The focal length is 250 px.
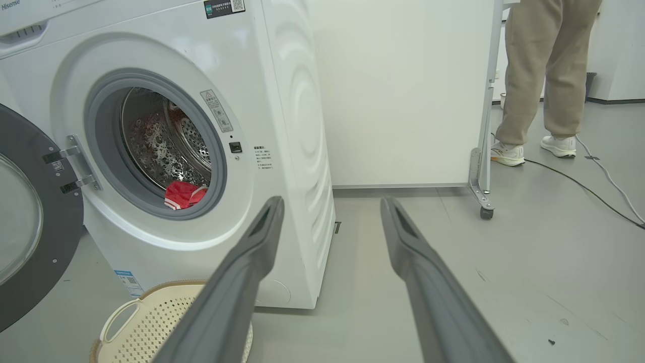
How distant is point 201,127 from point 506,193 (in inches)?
50.71

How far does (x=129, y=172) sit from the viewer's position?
65.6cm

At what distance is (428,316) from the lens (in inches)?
2.44

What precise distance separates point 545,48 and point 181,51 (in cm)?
149.5

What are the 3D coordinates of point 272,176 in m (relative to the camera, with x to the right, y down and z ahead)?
(-0.090, -0.046, 0.503)

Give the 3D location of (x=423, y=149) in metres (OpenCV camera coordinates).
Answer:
(0.458, -0.213, 1.061)

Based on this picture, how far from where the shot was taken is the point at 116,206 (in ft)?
2.131

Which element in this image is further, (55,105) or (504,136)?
(504,136)

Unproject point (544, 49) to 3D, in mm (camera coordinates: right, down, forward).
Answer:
(1042, -684, 1061)

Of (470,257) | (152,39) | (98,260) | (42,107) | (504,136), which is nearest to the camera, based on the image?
(152,39)

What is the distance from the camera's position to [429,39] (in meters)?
0.873

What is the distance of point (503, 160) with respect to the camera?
1414 millimetres

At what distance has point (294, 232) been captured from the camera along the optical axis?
22.09 inches

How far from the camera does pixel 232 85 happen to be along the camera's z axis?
0.436 metres

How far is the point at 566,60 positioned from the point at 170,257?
6.271 ft

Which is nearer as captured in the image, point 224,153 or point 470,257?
point 224,153

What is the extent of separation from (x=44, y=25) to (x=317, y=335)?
0.889 m

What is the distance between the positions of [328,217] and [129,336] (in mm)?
656

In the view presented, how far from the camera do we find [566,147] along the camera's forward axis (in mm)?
1354

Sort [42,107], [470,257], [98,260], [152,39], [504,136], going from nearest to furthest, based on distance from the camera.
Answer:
[152,39] < [42,107] < [470,257] < [98,260] < [504,136]

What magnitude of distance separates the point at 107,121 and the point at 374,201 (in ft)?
3.371

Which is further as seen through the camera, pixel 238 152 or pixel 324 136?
pixel 324 136

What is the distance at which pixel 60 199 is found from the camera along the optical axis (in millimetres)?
547
